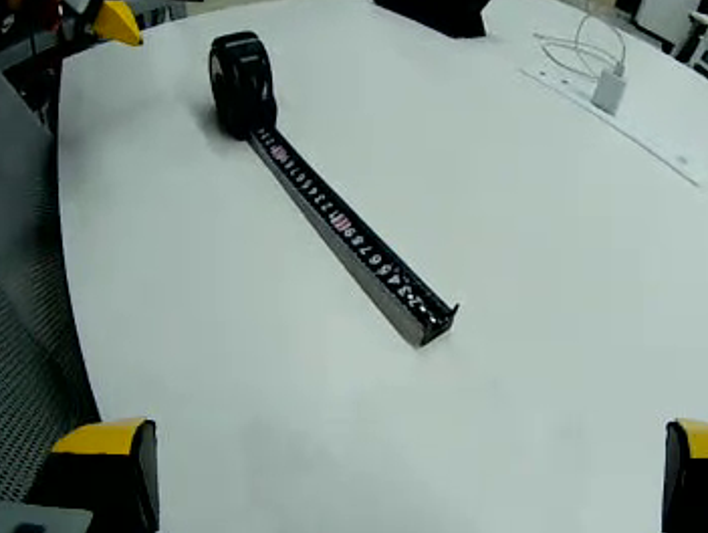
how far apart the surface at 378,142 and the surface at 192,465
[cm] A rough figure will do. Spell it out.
thirty centimetres
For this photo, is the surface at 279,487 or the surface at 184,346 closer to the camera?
the surface at 279,487
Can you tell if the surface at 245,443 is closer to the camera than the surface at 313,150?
yep
